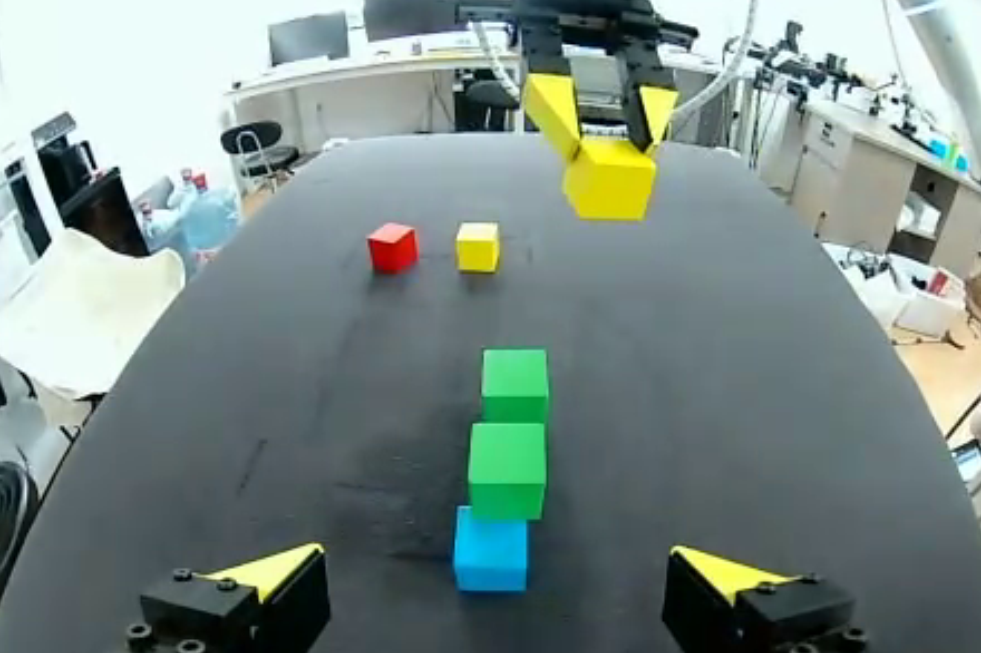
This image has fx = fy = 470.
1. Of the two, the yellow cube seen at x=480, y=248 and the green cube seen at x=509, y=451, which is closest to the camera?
green cube
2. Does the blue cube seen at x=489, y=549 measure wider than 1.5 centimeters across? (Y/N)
Y
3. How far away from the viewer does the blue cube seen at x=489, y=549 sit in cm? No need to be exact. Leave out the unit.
19
